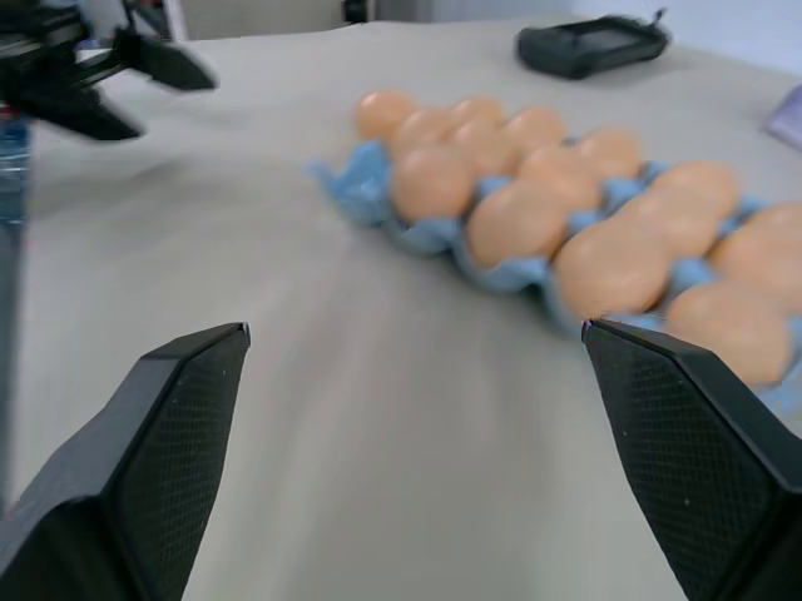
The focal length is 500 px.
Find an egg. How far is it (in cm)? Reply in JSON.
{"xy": [430, 178], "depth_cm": 23.6}
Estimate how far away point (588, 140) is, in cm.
28.6
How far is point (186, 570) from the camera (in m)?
0.070
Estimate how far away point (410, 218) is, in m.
0.244
